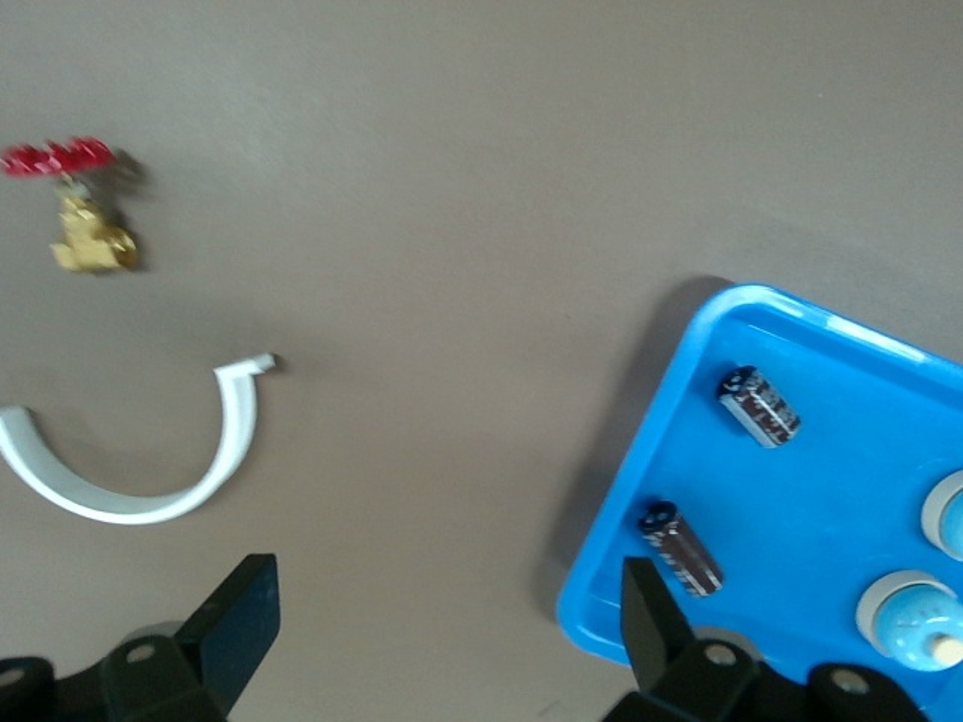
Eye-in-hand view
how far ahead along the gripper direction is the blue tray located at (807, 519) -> Approx. 23 cm
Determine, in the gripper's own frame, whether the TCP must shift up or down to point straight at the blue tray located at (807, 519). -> Down
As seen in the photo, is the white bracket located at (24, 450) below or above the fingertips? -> Above
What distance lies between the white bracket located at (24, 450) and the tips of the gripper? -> Approx. 36 cm
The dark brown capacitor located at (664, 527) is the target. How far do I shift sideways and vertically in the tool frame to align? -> Right 12 cm, down 6 cm
